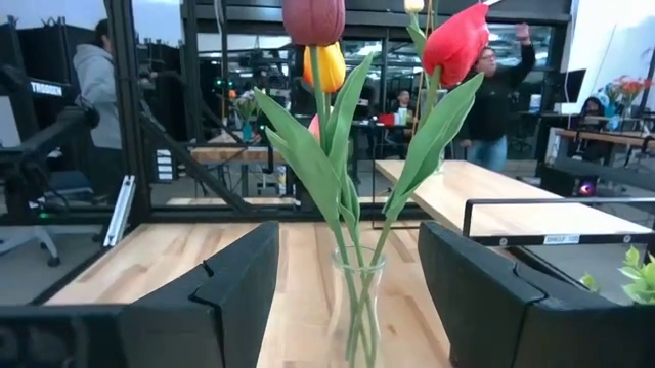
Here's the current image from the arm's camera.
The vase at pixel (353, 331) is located 20.4 cm from the end effector's fingertips.
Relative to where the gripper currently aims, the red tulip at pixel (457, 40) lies 6.7 cm to the right and 6.5 cm up.
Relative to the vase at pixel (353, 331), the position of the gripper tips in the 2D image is higher.
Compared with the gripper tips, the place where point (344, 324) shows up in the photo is lower.
